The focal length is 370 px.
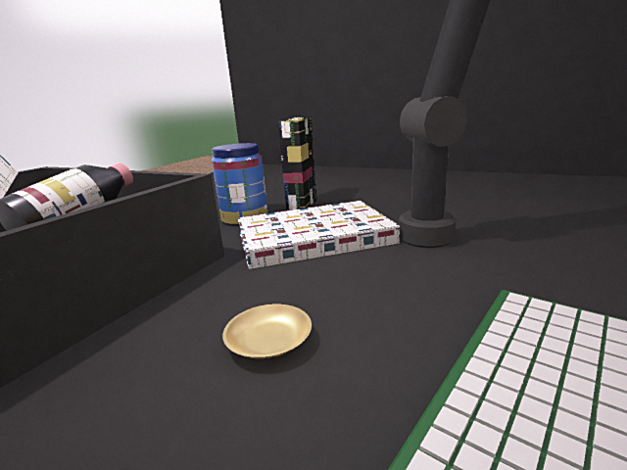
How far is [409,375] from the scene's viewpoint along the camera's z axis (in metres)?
0.284

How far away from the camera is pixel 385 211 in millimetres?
679

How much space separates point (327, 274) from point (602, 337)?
0.270 meters

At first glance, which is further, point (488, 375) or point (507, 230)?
point (507, 230)

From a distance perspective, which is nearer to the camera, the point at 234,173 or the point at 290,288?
the point at 290,288

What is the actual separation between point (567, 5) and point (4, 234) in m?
1.004

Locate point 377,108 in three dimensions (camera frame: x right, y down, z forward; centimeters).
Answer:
(17.6, -34.9, 100.4)

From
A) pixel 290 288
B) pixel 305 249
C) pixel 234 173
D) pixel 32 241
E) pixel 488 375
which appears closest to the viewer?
pixel 488 375

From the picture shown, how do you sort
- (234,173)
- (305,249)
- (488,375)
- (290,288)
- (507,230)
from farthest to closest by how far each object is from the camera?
(234,173) → (507,230) → (305,249) → (290,288) → (488,375)

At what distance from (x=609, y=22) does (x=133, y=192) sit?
0.944 m

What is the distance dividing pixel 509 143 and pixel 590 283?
58.1 centimetres

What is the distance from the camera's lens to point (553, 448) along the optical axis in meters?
0.202

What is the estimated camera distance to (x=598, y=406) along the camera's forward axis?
0.740 feet

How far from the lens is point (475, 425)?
0.219 metres

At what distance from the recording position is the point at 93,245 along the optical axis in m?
0.357

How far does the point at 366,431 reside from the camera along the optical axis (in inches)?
9.44

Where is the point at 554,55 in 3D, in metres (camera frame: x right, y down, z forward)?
(0.516, -0.384, 0.780)

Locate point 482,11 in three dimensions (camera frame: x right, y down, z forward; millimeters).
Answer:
(199, -263, 430)

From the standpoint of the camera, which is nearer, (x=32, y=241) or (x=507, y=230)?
(x=32, y=241)

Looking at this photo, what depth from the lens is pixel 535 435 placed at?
210 mm

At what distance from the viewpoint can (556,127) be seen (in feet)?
2.693

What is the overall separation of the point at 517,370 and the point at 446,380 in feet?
0.167

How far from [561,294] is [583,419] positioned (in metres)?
0.192
